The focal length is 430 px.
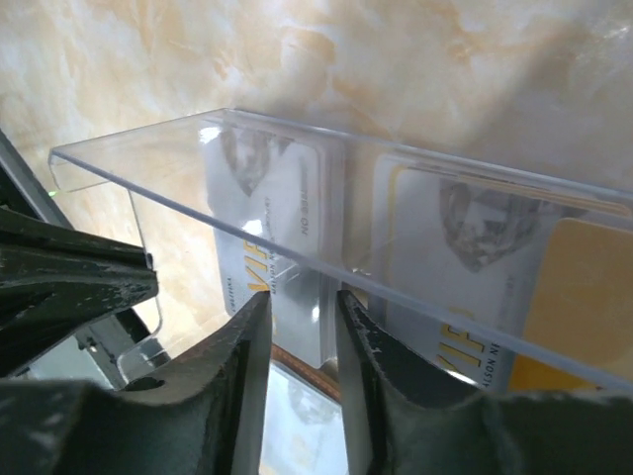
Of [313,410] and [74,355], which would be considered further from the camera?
[74,355]

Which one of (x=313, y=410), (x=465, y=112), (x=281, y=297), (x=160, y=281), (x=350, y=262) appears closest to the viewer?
(x=465, y=112)

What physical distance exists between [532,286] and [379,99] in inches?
2.43

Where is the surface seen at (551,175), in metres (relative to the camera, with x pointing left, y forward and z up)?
(-0.054, 0.097, 0.014)

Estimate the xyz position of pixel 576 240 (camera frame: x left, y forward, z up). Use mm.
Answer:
(-56, 91, -1)

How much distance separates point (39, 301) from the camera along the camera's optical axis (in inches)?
4.89

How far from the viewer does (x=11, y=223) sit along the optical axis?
11.7 cm

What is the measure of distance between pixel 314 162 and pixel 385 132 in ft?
0.07

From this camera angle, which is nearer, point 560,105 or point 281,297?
point 560,105

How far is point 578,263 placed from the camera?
0.09 m

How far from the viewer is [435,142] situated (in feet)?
0.37

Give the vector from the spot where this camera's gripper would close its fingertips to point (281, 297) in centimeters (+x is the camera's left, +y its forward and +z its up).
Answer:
(0.8, 0.6, 0.0)

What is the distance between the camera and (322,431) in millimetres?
186

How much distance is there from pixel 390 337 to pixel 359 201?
0.137ft

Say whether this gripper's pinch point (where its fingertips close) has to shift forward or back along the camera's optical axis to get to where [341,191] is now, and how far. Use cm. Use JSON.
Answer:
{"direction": "back", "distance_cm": 2.2}

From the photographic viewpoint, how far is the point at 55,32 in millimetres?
217

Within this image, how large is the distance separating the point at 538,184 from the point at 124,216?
229mm

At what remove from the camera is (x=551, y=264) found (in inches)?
3.70

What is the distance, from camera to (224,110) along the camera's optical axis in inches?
6.25

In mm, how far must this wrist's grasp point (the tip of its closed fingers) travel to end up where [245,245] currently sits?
29

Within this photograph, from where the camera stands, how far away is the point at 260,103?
146 mm

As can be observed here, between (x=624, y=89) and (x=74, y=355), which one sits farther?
(x=74, y=355)

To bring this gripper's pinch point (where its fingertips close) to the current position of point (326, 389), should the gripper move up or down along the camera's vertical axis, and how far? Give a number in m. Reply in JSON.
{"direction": "down", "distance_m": 0.039}

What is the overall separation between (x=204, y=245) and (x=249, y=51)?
10.0cm

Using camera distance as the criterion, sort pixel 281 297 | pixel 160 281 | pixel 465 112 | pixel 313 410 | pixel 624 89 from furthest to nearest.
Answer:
pixel 160 281, pixel 313 410, pixel 281 297, pixel 465 112, pixel 624 89

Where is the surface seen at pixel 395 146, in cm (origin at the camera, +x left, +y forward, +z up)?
(-2.2, 12.0, 2.5)
